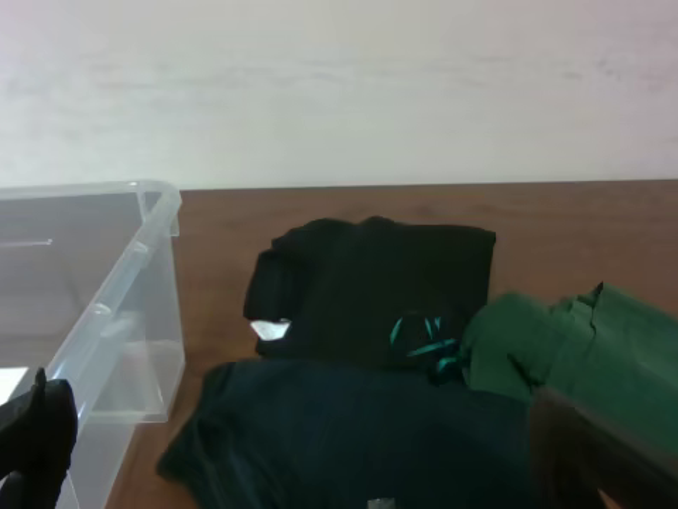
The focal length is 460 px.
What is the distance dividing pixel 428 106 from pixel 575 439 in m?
0.53

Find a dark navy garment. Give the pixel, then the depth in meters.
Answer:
[360,423], 0.246 meters

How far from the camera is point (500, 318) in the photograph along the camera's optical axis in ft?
0.84

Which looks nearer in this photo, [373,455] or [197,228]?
[373,455]

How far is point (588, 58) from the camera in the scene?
0.54 meters

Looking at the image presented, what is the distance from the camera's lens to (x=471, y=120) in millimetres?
576

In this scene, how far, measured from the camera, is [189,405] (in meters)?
0.30

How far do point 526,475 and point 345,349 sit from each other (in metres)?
0.13

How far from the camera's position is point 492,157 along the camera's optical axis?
0.60m

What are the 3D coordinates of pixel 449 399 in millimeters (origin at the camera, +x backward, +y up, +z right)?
(-256, -79, 60)

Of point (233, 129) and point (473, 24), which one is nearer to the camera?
point (473, 24)

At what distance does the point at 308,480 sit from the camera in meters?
0.22

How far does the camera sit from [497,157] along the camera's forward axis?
23.60 inches

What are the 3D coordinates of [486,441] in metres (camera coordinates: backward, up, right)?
(-0.231, -0.092, 0.072)

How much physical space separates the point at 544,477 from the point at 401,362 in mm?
197

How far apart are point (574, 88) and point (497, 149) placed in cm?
10.4

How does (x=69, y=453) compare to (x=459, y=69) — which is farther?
(x=459, y=69)

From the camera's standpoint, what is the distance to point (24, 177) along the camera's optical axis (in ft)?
2.01
